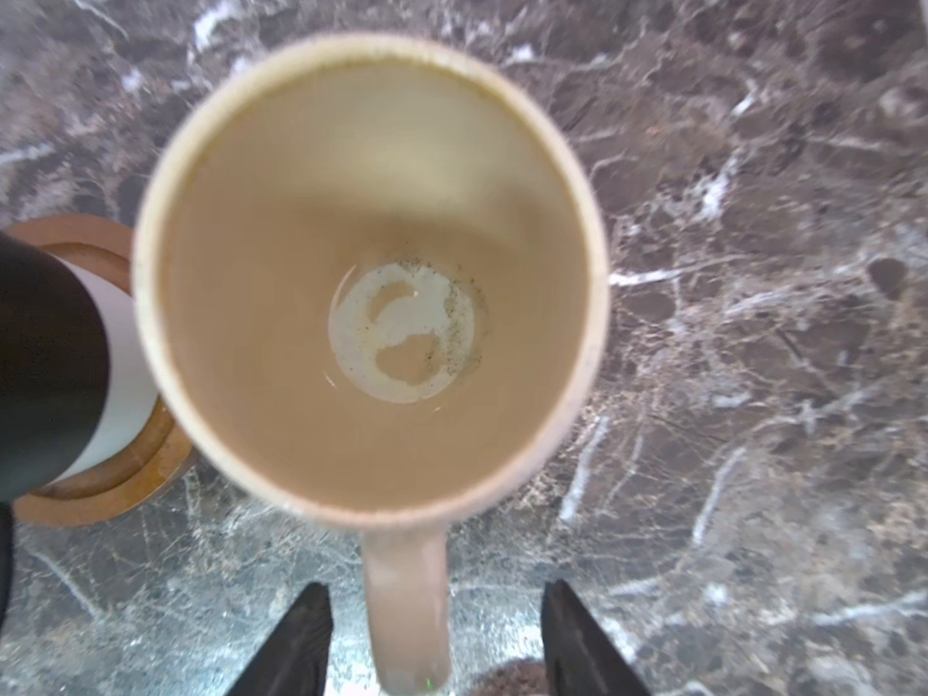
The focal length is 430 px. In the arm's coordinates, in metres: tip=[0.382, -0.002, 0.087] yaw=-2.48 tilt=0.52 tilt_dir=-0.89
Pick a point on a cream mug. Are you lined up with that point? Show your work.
Cream mug: pixel (374, 276)
Where the gripper would land: (428, 607)
Error right in the picture: about -0.020 m
Error up in the picture: about 0.084 m
Picture right, in the arm's axes = (cos(yaw), sin(yaw)) = (cos(-2.48), sin(-2.48)) = (-0.789, -0.614)
Picture up, in the arm's axes = (-sin(yaw), cos(yaw)) = (0.614, -0.789)
Move = error right * picture right + error up * picture up = -0.020 * (-0.789, -0.614) + 0.084 * (0.614, -0.789) = (0.067, -0.054) m
Target = tip + move = (0.382, -0.002) + (0.067, -0.054) = (0.449, -0.056) m
Distance to move = sqrt(0.067^2 + (-0.054)^2) = 0.086 m
Lined up (within 0.02 m)? 0.086 >= 0.02, so no
